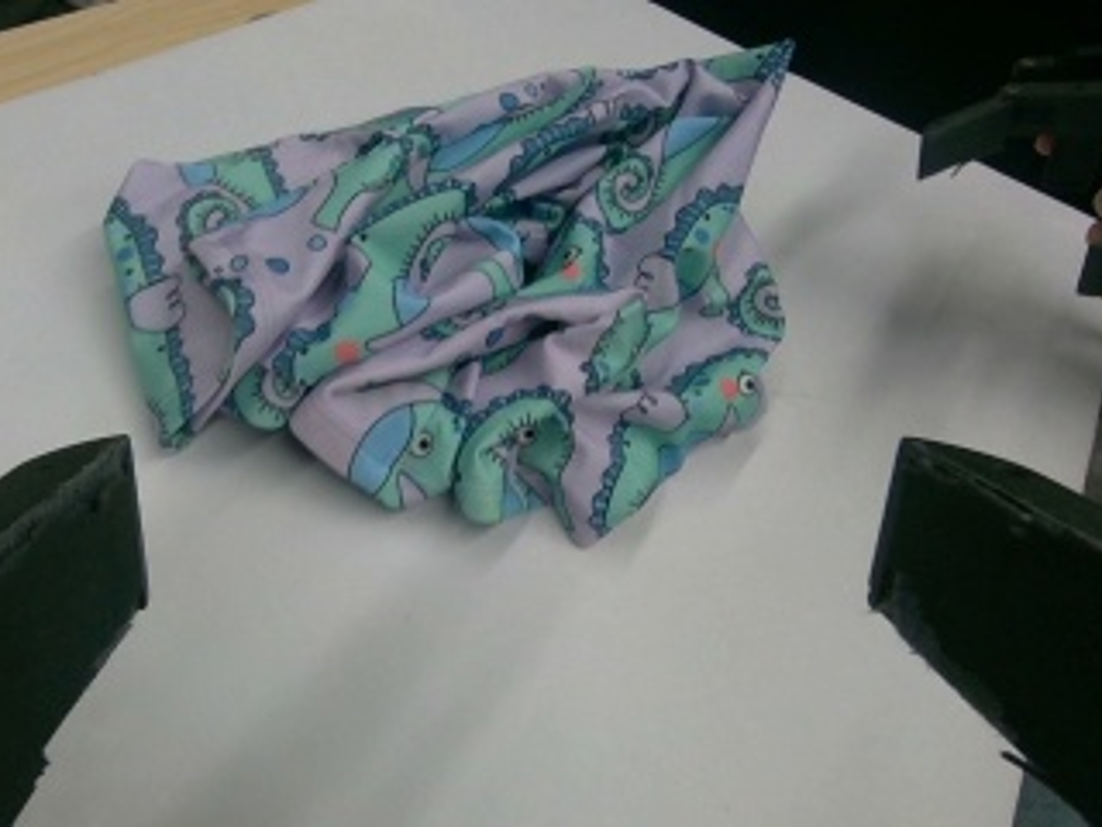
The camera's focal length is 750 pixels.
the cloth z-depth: 9.9 inches.
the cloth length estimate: 9.8 inches.
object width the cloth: 6.5 inches.
